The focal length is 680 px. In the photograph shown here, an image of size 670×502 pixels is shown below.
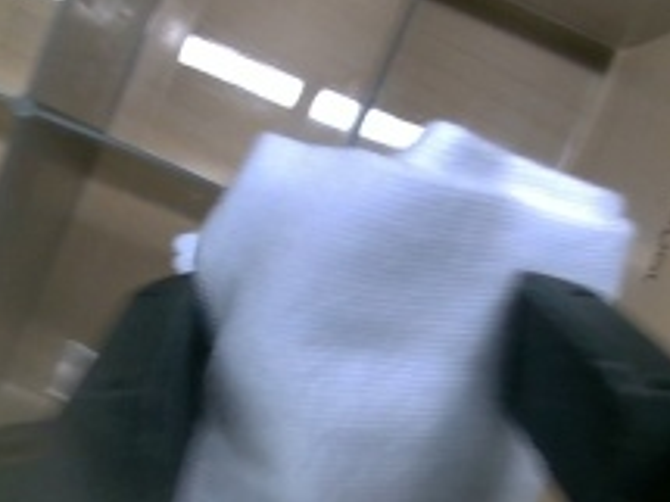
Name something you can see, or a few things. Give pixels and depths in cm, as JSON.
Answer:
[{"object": "white folded cloth", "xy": [387, 378], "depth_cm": 9.2}]

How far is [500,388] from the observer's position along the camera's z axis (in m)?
0.095

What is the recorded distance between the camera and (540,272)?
95 mm

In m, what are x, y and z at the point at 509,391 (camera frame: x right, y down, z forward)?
(0.024, 0.019, 0.093)

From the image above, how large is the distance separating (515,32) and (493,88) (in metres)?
0.015

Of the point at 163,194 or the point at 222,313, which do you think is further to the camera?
the point at 163,194

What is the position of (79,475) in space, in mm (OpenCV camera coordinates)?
(-24, 21, 60)

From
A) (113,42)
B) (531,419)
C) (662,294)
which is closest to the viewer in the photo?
(531,419)

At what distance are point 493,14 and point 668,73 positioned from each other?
45 millimetres

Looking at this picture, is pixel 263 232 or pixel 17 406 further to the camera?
pixel 17 406

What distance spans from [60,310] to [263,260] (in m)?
0.100

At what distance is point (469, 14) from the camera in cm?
17.5

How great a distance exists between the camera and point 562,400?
0.256 feet

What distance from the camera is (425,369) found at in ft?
0.304

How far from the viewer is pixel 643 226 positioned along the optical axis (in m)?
0.135

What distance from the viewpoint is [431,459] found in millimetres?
94

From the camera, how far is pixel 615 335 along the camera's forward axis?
0.077 meters

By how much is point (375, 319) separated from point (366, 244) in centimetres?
1.0
